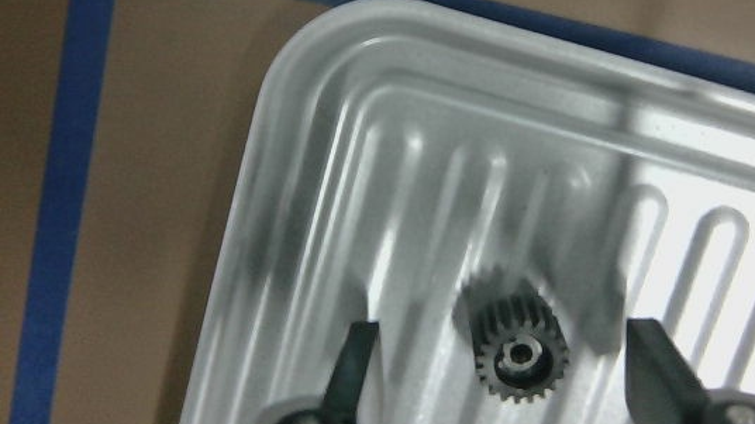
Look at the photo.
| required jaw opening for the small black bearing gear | 2.0 centimetres |
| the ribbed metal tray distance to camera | 14.8 centimetres |
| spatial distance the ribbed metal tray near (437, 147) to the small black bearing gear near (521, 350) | 5.0 centimetres |
